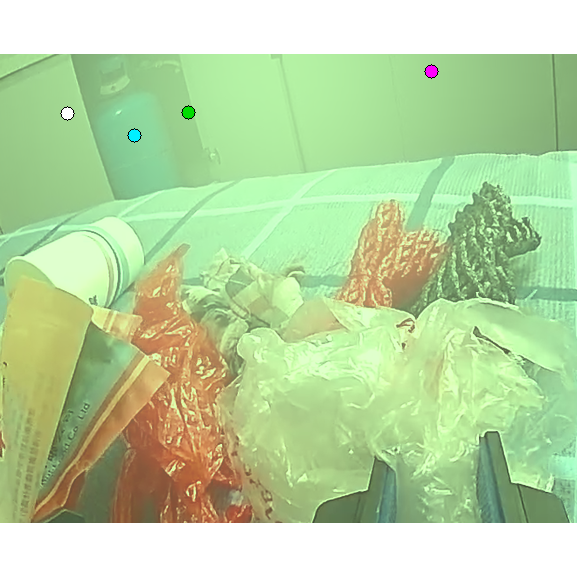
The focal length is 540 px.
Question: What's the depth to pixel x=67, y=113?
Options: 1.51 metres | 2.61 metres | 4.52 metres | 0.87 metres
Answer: 1.51 metres

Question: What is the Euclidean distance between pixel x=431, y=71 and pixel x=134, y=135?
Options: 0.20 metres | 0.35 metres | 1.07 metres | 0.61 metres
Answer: 1.07 metres

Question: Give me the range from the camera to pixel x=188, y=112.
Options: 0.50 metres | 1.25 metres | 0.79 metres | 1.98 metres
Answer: 1.98 metres

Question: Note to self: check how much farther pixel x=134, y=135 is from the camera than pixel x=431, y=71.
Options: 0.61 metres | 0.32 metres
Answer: 0.61 metres

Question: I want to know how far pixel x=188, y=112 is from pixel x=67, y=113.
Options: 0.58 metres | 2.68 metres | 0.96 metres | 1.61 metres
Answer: 0.58 metres

